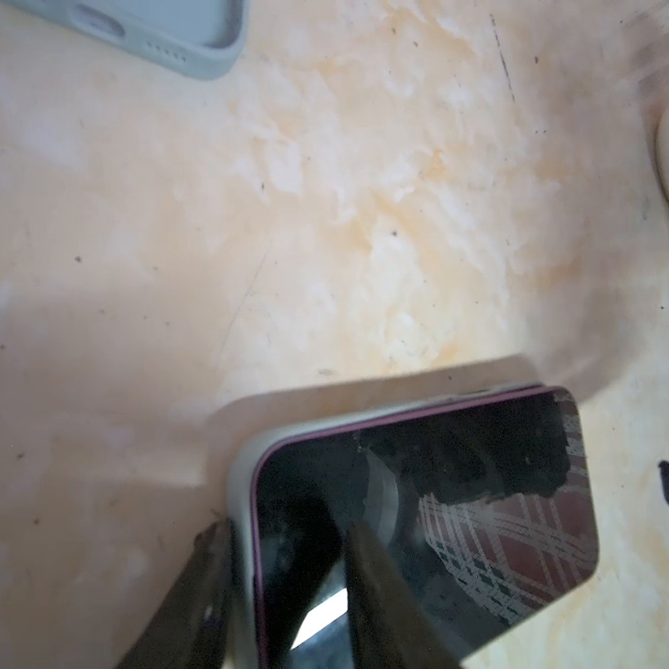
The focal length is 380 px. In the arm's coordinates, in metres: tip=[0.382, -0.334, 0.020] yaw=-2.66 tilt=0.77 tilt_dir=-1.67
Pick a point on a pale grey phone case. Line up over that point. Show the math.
Pale grey phone case: pixel (240, 481)
Going straight down, the gripper lands at: (285, 548)
Offset right in the image ≈ -0.010 m
Offset up in the image ≈ 0.015 m
Image right, in the arm's axes = (cos(yaw), sin(yaw)) = (cos(-2.66), sin(-2.66)) = (-0.886, -0.463)
Image up, in the arm's axes = (-sin(yaw), cos(yaw)) = (0.463, -0.886)
Move = offset right * image right + offset up * image up = -0.010 * (-0.886, -0.463) + 0.015 * (0.463, -0.886) = (0.016, -0.009) m
New position = tip + move = (0.382, -0.334) + (0.016, -0.009) = (0.398, -0.343) m
Distance to move = sqrt(0.016^2 + (-0.009)^2) = 0.018 m
Lined up before the move (within 0.02 m)? 0.018 < 0.02, so yes
